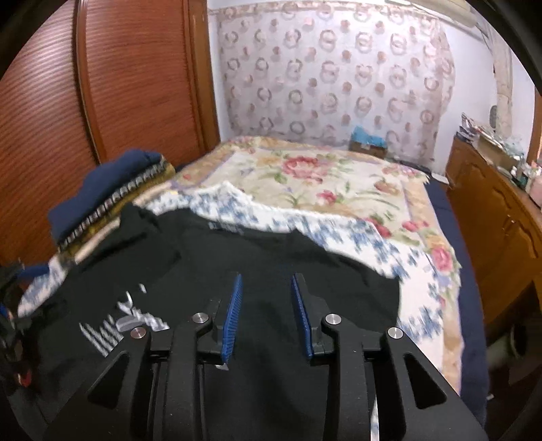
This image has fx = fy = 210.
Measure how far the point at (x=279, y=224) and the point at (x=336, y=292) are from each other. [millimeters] 143 mm or so.
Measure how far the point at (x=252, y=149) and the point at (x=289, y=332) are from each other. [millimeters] 1243 mm or so.
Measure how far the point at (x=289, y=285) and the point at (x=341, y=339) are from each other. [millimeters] 179 mm or so.
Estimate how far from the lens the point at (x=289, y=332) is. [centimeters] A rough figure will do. Somewhere near 19 cm.
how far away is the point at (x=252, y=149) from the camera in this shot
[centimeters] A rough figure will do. Close to 128 cm.
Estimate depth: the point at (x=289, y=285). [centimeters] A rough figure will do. Close to 24 cm.
